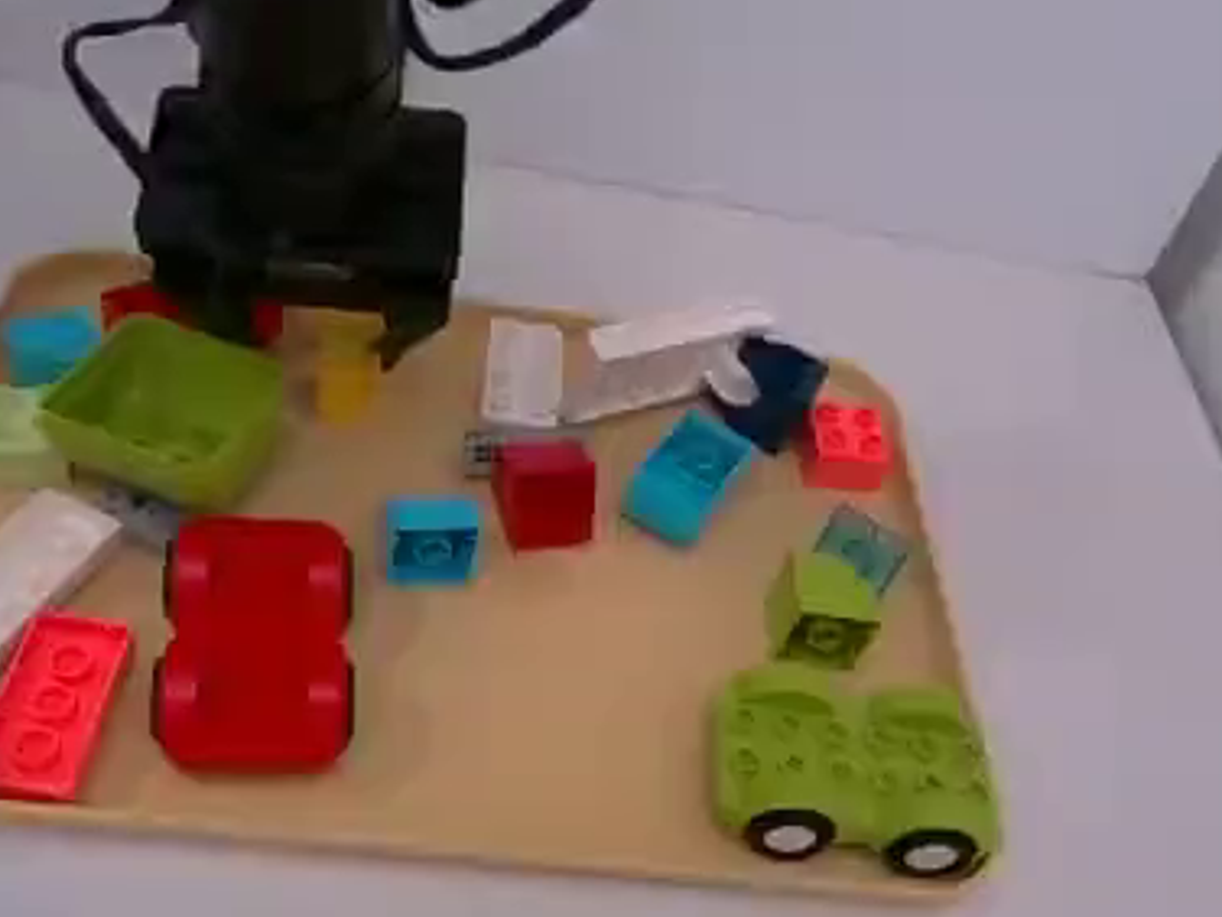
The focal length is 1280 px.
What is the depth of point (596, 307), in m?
0.598
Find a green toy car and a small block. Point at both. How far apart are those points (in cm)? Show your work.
Green toy car: at (820, 769), depth ≈ 41.4 cm
Small block: at (34, 752), depth ≈ 37.9 cm
Offset across the image ≈ 24.2 cm
Depth offset = 41.4 - 37.9 = 3.5 cm
Distance = √(offset across the image² + depth offset²) = √(24.2² + 3.5²) = 24.5 cm
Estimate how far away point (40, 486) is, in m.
0.456
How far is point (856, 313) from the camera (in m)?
0.634
